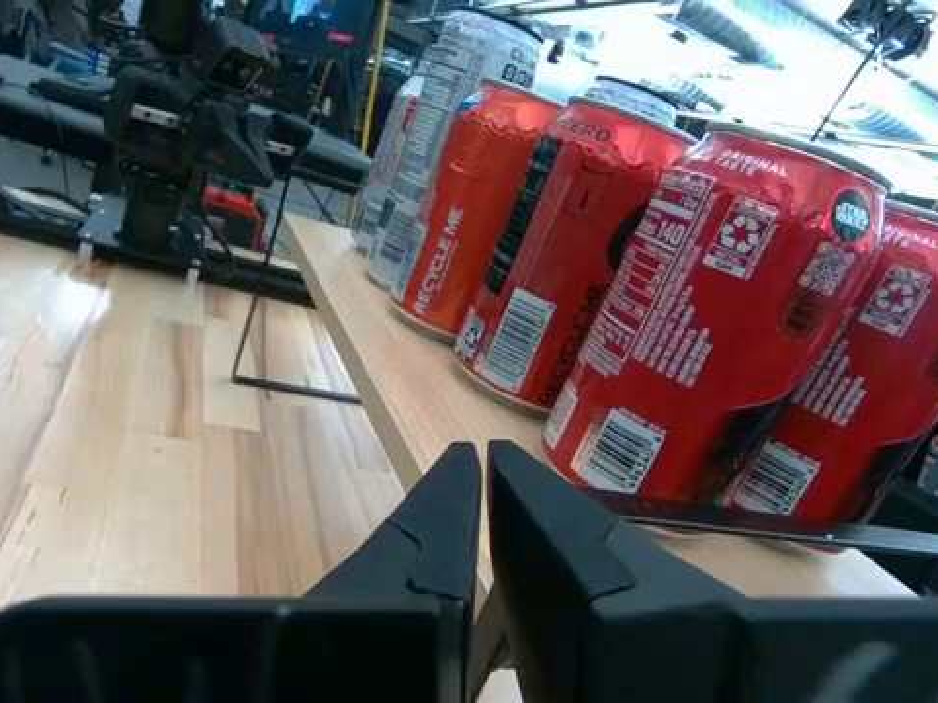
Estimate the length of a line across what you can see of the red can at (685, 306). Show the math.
Real size ≈ 6.2 cm
Endpoints: (617, 271), (807, 369)
Apparent size = √((807 - 617)² + (369 - 271)²) = 214 px
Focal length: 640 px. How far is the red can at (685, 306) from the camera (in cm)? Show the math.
Depth = focal length · real size / apparent size = 640 · 6.2 / 214 = 18.5 cm
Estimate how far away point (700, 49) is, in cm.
351.0
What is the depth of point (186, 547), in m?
0.336
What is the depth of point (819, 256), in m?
0.171
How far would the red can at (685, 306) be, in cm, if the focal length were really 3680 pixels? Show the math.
Depth = focal length · real size / apparent size = 3680 · 6.2 / 214 = 106.6 cm
